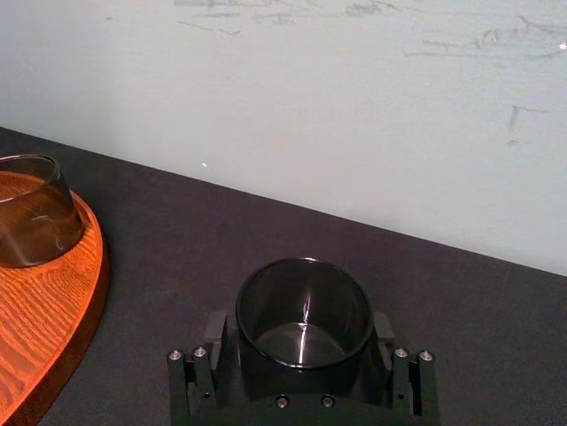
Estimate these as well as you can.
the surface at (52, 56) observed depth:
370mm
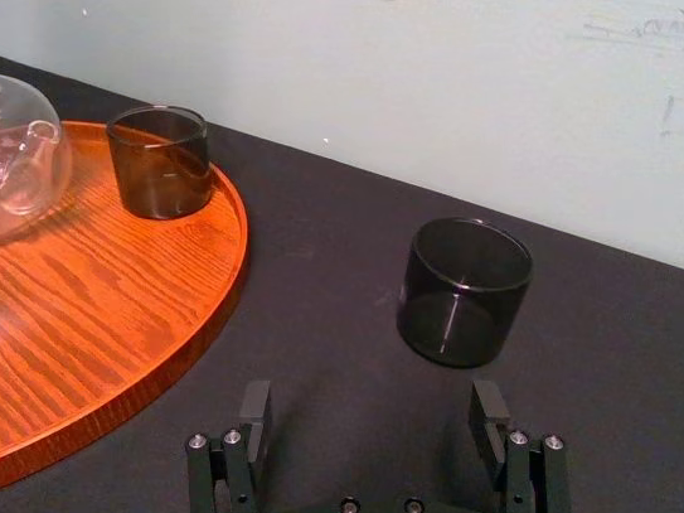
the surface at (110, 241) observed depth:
336mm
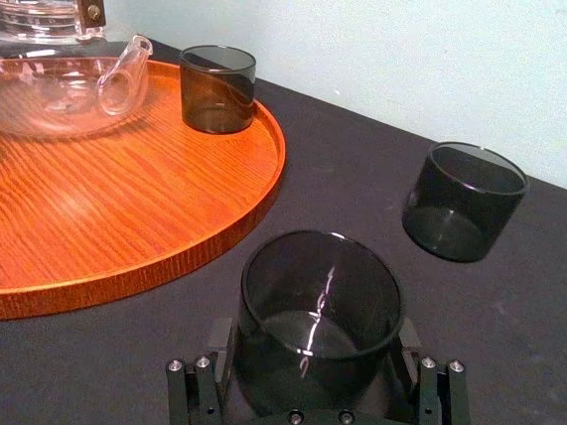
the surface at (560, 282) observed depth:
261mm
